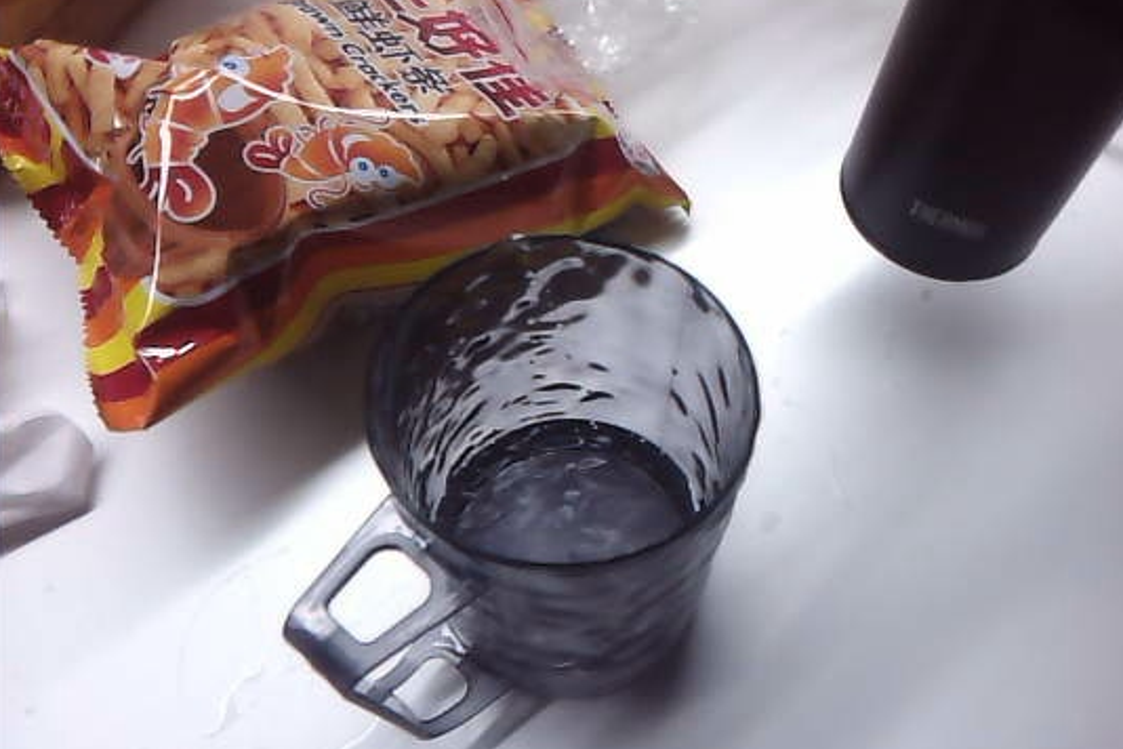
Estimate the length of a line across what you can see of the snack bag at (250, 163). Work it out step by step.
Physical size ≈ 16.3 cm
Endpoints: (62, 241), (558, 38)
Apparent size = sqrt((558 - 62)^2 + (241 - 38)^2) = 536 px
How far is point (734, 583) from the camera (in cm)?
27.0
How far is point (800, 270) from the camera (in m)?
0.328
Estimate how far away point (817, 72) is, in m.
0.376
